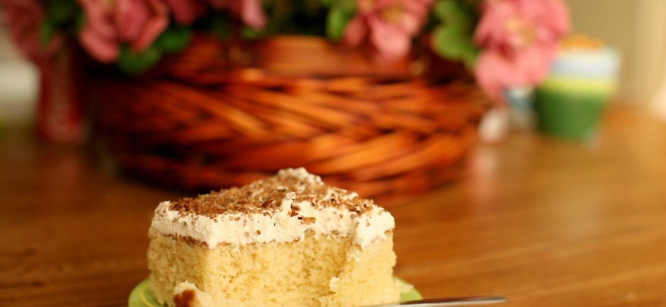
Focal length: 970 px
How far does the camera sit from the green leaf at (x=138, y=60)?
=> roughly 77.8 cm
How far does the camera sit from the wicker basket?
=> roughly 76.7 cm
How far does the camera sit from the surface at (x=176, y=85)?
=> roughly 78.5 cm
